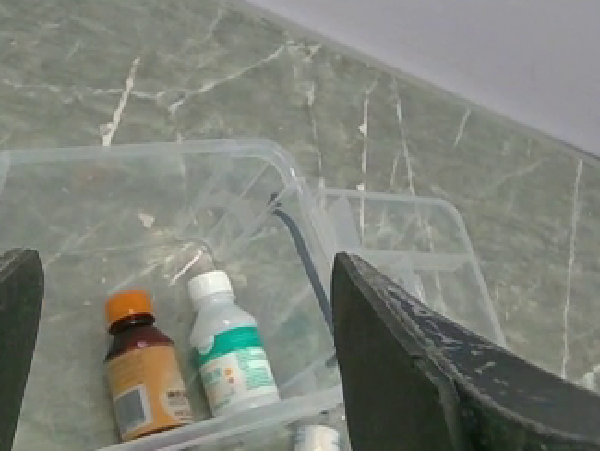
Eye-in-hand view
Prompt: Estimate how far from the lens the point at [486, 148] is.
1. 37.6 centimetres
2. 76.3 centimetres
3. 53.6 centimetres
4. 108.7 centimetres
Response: 2

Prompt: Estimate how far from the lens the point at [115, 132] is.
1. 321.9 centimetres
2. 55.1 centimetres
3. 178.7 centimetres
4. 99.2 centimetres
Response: 2

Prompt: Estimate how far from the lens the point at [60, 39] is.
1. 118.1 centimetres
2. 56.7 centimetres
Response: 2

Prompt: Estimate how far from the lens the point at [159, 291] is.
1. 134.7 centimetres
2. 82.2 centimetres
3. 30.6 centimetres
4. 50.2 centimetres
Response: 4

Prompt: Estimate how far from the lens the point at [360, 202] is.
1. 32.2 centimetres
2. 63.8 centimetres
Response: 2

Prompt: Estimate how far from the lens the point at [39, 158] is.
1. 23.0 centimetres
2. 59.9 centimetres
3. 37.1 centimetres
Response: 3

